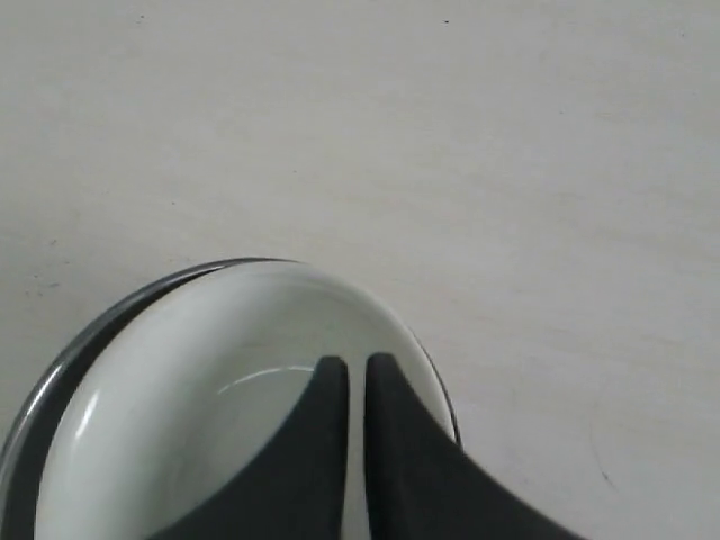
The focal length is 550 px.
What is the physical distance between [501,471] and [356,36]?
0.877ft

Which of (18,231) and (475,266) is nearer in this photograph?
(475,266)

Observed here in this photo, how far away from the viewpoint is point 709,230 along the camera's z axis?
26.1cm

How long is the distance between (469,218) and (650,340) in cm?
9.7

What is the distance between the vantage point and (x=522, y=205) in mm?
280

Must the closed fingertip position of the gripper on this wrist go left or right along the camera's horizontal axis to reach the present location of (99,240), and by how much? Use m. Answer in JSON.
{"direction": "left", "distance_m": 0.139}

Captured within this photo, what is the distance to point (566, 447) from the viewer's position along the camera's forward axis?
0.224 meters

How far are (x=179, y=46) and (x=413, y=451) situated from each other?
14.10 inches

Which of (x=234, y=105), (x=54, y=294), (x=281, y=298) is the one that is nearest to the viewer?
(x=281, y=298)

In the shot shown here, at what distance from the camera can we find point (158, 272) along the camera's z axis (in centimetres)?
28.6

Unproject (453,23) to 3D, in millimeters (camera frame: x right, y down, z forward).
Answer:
(60, -141, 350)

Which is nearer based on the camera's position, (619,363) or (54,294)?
(619,363)

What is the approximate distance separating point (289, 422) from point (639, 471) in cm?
18.5

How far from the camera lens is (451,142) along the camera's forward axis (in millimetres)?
305

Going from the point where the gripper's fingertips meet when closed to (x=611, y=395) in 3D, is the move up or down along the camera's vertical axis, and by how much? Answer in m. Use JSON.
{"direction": "down", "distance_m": 0.029}

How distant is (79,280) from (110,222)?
0.120 feet

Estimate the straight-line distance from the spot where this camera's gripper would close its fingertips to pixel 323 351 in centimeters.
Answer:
7.8

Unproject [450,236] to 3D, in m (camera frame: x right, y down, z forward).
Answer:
(0.046, -0.006, 0.277)

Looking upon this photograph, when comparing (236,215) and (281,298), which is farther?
(236,215)

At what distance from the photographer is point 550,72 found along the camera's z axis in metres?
0.320

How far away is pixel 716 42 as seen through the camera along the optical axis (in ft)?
1.032

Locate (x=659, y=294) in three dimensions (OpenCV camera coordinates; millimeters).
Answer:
(134, 20, 249)

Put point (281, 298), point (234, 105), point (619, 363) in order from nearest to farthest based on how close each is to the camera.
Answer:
point (281, 298), point (619, 363), point (234, 105)

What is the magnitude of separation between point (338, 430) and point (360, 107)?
0.265 metres

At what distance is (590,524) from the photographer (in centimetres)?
21.0

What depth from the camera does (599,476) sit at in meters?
0.217

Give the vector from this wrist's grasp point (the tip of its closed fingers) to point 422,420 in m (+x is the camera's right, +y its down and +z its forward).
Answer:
(0.011, -0.004, -0.031)
